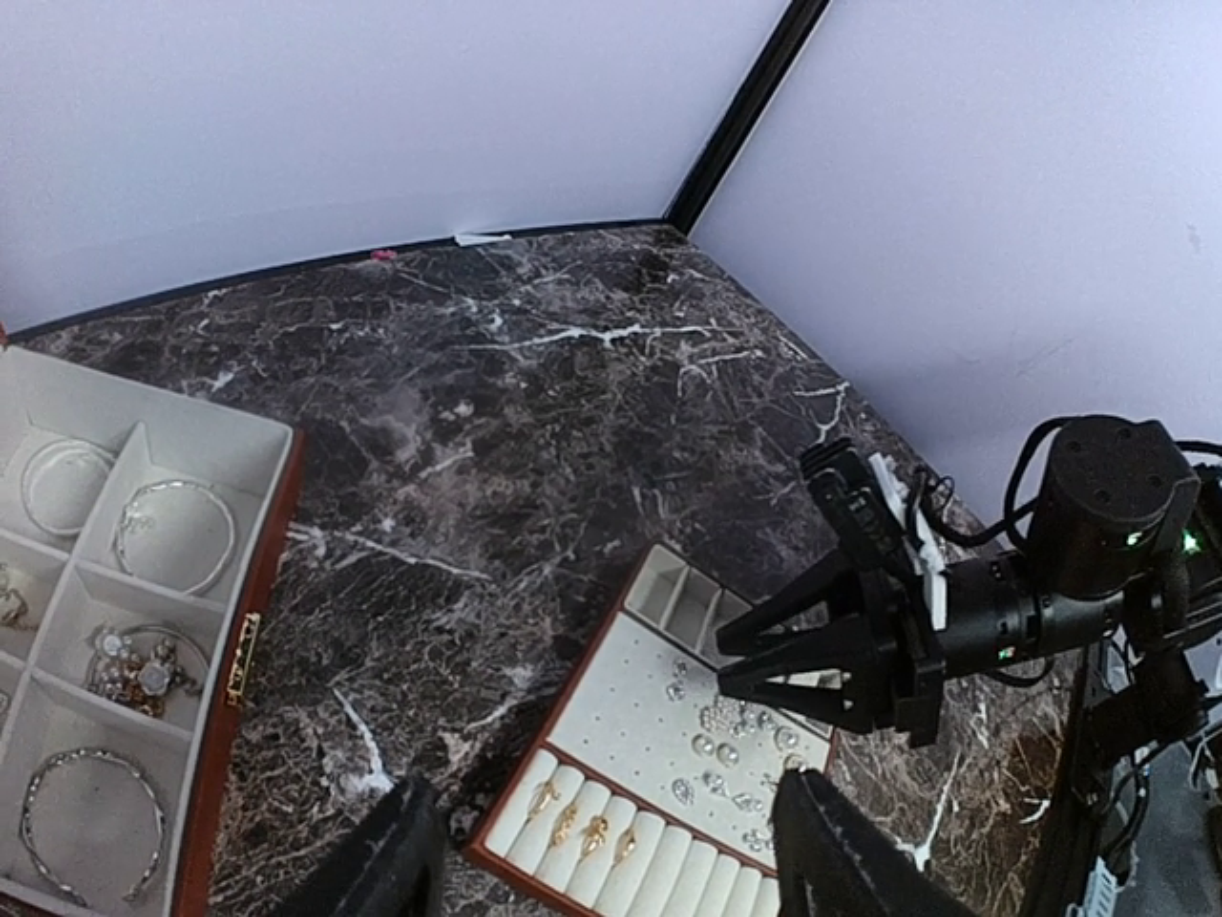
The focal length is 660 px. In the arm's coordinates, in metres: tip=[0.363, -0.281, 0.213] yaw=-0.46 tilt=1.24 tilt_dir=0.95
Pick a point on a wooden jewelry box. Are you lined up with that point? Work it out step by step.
Wooden jewelry box: pixel (146, 497)
Where the gripper would land if lowered vertically: (409, 906)
Error right in the picture ≈ -0.169 m
Error up in the picture ≈ 0.158 m
Picture right, in the arm's axes = (cos(yaw), sin(yaw)) = (cos(-0.46), sin(-0.46)) = (0.896, -0.444)
Picture up, in the arm's axes = (-sin(yaw), cos(yaw)) = (0.444, 0.896)
Move = error right × picture right + error up × picture up = -0.169 × (0.896, -0.444) + 0.158 × (0.444, 0.896) = (-0.081, 0.217) m
Goal = tip + move = (0.363, -0.281) + (-0.081, 0.217) = (0.282, -0.064) m
Distance to move = √((-0.081)² + 0.217²) = 0.232 m
Lined up (within 0.02 m)? 0.232 ≥ 0.02, so no
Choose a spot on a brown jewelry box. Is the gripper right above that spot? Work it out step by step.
Brown jewelry box: pixel (663, 574)
Where the gripper would land if lowered vertically: (409, 906)
Error right in the picture ≈ 0.116 m
Error up in the picture ≈ 0.191 m
Picture right, in the arm's axes = (cos(yaw), sin(yaw)) = (cos(-0.46), sin(-0.46)) = (0.896, -0.444)
Picture up, in the arm's axes = (-sin(yaw), cos(yaw)) = (0.444, 0.896)
Move = error right × picture right + error up × picture up = 0.116 × (0.896, -0.444) + 0.191 × (0.444, 0.896) = (0.189, 0.120) m
Goal = tip + move = (0.363, -0.281) + (0.189, 0.120) = (0.552, -0.161) m
Distance to move = √(0.189² + 0.120²) = 0.224 m
Lined up (within 0.02 m)? 0.224 ≥ 0.02, so no
